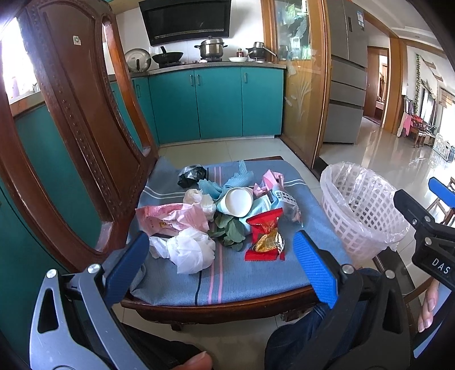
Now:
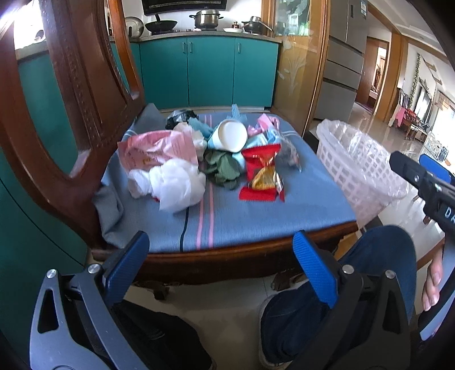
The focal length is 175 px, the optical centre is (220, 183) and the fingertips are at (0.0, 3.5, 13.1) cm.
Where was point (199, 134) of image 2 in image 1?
[209, 198]
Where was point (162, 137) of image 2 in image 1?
[175, 209]
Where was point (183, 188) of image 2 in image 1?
[196, 258]
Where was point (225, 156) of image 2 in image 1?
[232, 221]
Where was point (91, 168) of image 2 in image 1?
[115, 238]
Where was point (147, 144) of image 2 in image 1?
[163, 214]
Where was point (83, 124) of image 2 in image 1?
[103, 199]
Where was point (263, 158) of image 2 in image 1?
[265, 226]
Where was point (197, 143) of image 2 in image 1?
[207, 209]
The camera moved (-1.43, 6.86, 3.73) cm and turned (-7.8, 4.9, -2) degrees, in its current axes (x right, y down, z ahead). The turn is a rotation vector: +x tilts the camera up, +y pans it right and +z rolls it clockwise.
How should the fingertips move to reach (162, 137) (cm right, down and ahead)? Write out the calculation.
Same point in image 1: (175, 209)
Lens distortion: too large to triangulate
Depth by eye ≈ 24.1 cm
Right of the camera ≈ -8.5 cm
Down from the camera ≈ -6.8 cm
Offset = (right, down, depth) - fingertips = (-8.5, -6.8, 24.1) - (0.0, 3.5, 13.1) = (-8.5, -10.3, 11.0) cm
Between the fingers? no
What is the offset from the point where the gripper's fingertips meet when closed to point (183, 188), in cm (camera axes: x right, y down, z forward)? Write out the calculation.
Same point in image 1: (196, 258)
Lens distortion: too large to triangulate
Depth by eye ≈ 20.7 cm
Right of the camera = (x - centre x) × depth / focal length = (183 - 220) × 20.7 / 175 = -4.4 cm
Down from the camera = (y - centre y) × depth / focal length = (188 - 183) × 20.7 / 175 = 0.6 cm
Offset = (right, down, depth) - fingertips = (-4.4, 0.6, 20.7) - (0.0, 3.5, 13.1) = (-4.4, -2.9, 7.6) cm
Between the fingers? no
